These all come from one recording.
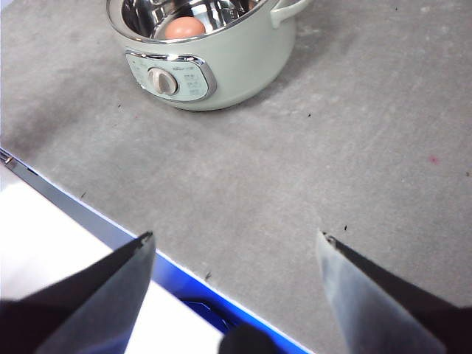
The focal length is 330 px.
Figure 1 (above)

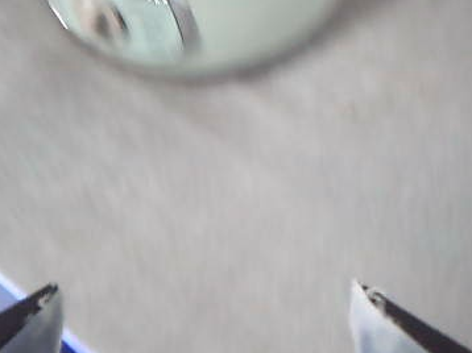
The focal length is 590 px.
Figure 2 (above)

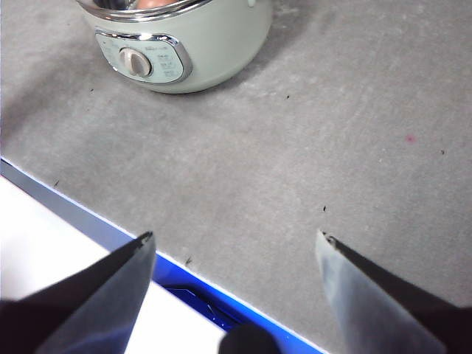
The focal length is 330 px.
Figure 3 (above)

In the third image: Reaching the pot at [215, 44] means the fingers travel 3.2 centimeters left, 7.4 centimeters up and 31.5 centimeters forward.
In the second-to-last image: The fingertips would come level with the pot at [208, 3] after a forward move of 28.6 centimeters.
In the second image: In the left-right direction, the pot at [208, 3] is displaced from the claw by 0.6 centimeters left.
